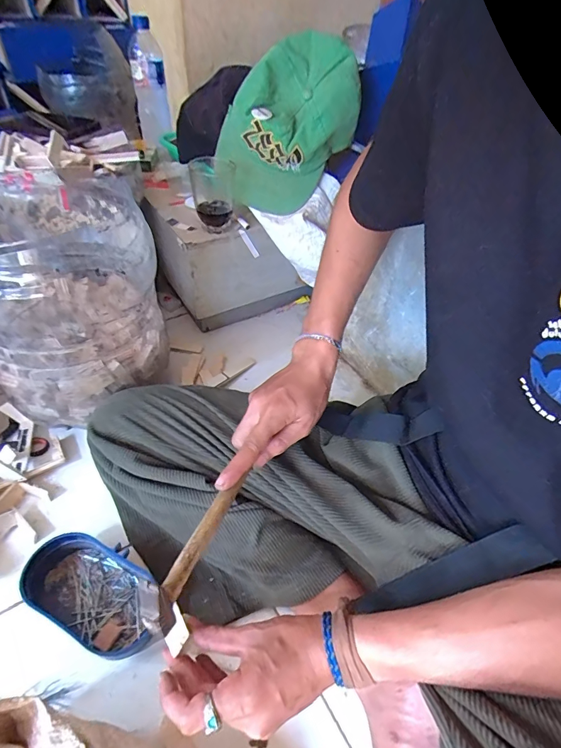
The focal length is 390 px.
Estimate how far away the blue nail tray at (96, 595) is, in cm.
43.7
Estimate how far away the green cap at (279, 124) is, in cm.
65.5
